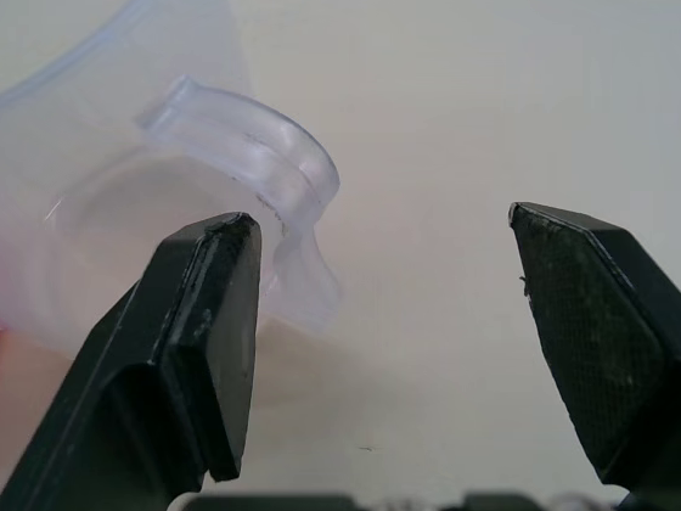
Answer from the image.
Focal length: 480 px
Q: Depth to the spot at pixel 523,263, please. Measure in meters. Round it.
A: 0.10 meters.
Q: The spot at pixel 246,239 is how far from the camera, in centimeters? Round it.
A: 8 centimeters.
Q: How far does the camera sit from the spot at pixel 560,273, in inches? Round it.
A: 3 inches.
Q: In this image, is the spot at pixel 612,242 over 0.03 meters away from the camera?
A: Yes.
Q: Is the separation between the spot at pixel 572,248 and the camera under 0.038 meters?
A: No.
